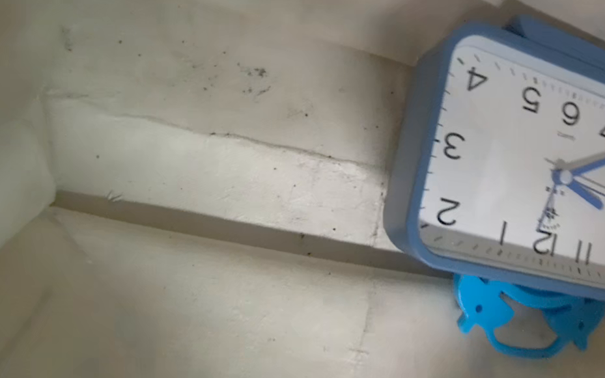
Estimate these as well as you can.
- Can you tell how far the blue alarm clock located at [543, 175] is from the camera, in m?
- around 0.175 meters
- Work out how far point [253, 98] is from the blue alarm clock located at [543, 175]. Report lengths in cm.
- around 14.4 centimeters
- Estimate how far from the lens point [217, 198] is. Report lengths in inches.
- around 9.3 inches
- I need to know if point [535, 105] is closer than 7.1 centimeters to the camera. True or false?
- false
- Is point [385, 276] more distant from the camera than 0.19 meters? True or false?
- true
